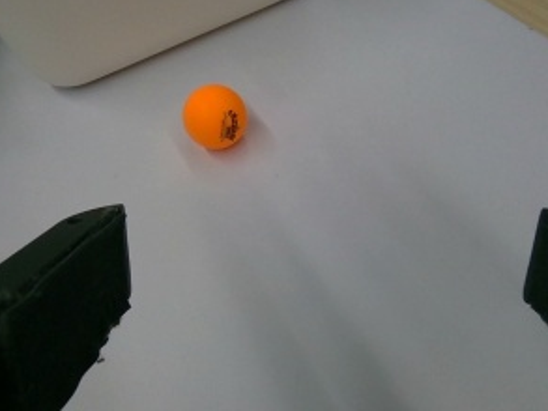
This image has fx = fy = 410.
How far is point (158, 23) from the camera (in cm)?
29.5
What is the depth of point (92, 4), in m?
0.260
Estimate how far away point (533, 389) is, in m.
0.184
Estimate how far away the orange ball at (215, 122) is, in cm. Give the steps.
Physical span ≈ 3.9 cm
Edge pixels: (215, 85), (215, 148)
Span in the image = 148 - 85 = 63 px
Distance = focal length * physical span / span in the image = 410 * 3.9 / 63 = 25.4 cm
